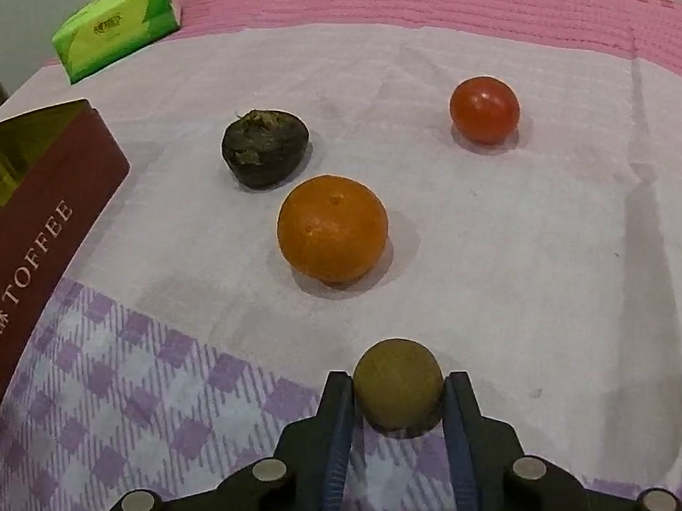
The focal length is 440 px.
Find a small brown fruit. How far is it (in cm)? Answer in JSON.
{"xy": [397, 386], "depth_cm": 10.9}
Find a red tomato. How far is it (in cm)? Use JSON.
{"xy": [483, 109], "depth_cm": 17.5}
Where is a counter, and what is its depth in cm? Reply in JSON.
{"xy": [542, 231], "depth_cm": 16.0}
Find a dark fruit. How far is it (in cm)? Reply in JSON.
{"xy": [265, 146], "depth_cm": 17.9}
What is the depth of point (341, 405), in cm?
10.3
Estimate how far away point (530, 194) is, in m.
0.172
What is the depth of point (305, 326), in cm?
14.8
